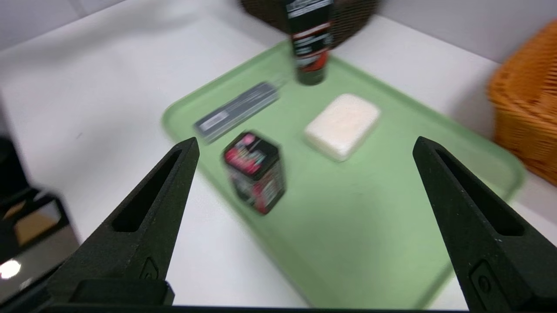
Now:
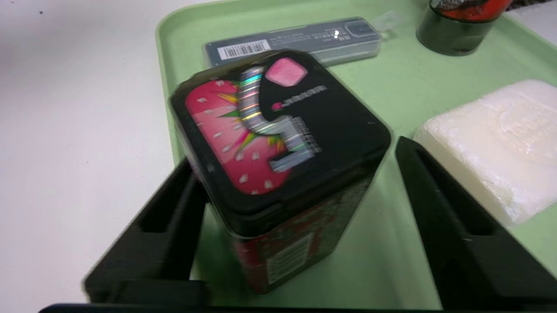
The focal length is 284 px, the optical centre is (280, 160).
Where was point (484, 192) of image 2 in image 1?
[330, 149]
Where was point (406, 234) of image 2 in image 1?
[311, 176]
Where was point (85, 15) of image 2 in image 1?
[113, 127]
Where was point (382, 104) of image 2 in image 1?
[288, 123]
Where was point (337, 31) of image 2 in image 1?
[255, 93]
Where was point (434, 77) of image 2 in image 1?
[310, 99]
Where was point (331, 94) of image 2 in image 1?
[260, 140]
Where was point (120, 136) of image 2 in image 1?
hidden
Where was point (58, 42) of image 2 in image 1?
[111, 148]
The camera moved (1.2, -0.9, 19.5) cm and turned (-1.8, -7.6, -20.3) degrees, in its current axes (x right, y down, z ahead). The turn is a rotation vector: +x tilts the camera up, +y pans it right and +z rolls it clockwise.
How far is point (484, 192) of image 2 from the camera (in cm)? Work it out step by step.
Same point in image 1: (330, 149)
Lens distortion: small
Corrected for the turn = (330, 149) rotated by (1.8, 7.6, 20.3) degrees = (372, 165)
Shift in x = 372 - 484 = -112 px
Pixels from centre = 372 - 280 = 92 px
Depth = (focal length * move right - pixels from centre * move ahead) / shift = (284 * 1.2 - 92 * 19.5) / (-112) = (340.8 - 1794) / (-112) = -1453.2 / (-112) = 13.0 cm
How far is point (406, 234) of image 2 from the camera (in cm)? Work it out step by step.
Same point in image 1: (311, 176)
Lens distortion: small
Corrected for the turn = (311, 176) rotated by (1.8, 7.6, 20.3) degrees = (343, 184)
Shift in x = 343 - 406 = -63 px
Pixels from centre = 343 - 280 = 63 px
Depth = (focal length * move right - pixels from centre * move ahead) / shift = (284 * 1.2 - 63 * 19.5) / (-63) = (340.8 - 1228.5) / (-63) = -887.7 / (-63) = 14.1 cm
